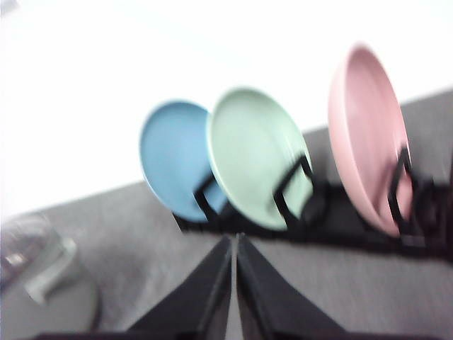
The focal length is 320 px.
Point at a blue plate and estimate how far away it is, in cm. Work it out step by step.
Position in the image: (173, 146)
Edge pixels: (175, 102), (175, 214)
Size in pixels = 214 - 102 = 112 px
Actual size: about 18.6 cm
Distance from the camera = focal length * actual size / size in pixels = 320 * 18.6 / 112 = 53.1 cm
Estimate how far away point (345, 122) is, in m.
0.286
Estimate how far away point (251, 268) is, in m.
0.096
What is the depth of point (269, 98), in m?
0.487
